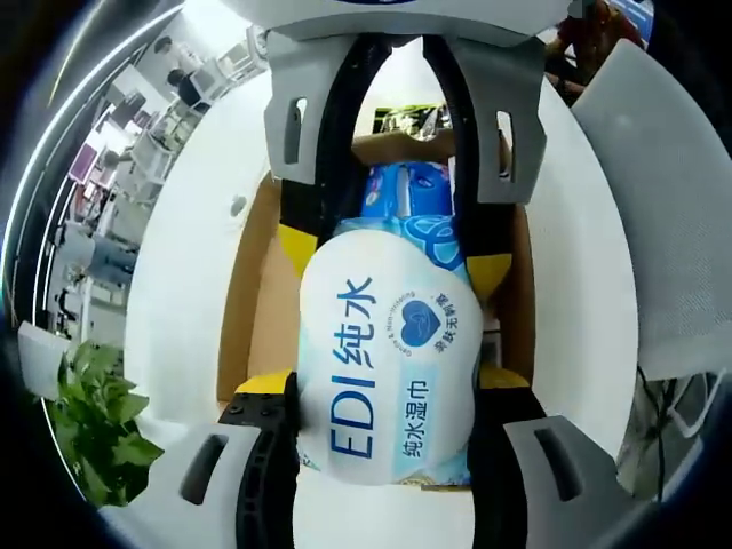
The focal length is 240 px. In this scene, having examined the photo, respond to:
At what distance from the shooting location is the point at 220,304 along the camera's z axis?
318 mm

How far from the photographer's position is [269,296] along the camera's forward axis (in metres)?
0.269

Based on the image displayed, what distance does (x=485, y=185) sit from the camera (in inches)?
2.97

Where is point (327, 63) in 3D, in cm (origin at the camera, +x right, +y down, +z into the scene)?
(-1.7, -6.9, 6.0)

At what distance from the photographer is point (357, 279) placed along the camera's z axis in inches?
3.77

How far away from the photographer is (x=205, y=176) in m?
0.468

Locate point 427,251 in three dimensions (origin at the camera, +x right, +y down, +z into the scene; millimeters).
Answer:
(22, -6, 102)

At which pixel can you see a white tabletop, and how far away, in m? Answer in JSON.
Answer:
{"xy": [183, 275], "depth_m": 0.376}

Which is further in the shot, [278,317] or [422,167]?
[278,317]

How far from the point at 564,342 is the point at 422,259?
0.212m

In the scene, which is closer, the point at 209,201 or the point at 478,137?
the point at 478,137

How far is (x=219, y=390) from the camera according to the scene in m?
0.215

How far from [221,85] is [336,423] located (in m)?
3.139

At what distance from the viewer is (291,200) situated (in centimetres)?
9.7

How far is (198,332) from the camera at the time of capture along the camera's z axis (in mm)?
318

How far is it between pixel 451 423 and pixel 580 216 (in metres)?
0.286

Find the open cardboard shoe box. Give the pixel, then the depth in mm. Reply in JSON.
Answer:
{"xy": [257, 309], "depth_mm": 271}

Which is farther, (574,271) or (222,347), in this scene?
(222,347)

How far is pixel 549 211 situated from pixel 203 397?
0.571m
